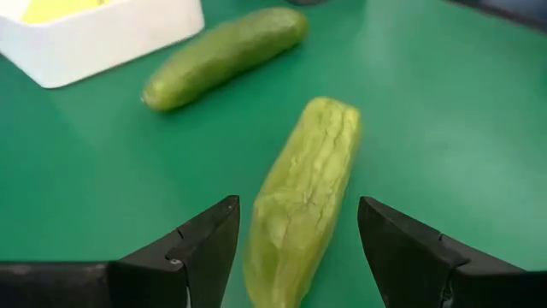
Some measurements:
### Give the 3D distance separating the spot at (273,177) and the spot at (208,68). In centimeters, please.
About 12.8 cm

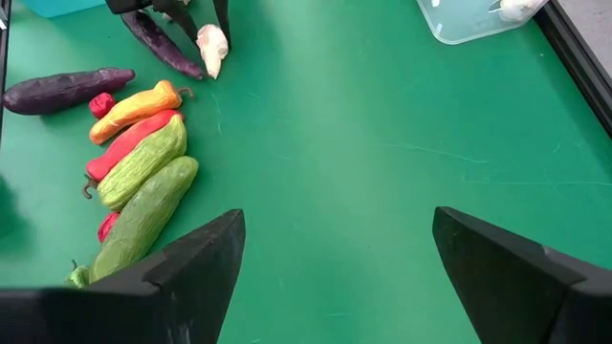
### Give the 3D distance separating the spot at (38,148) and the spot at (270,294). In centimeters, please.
About 36.5 cm

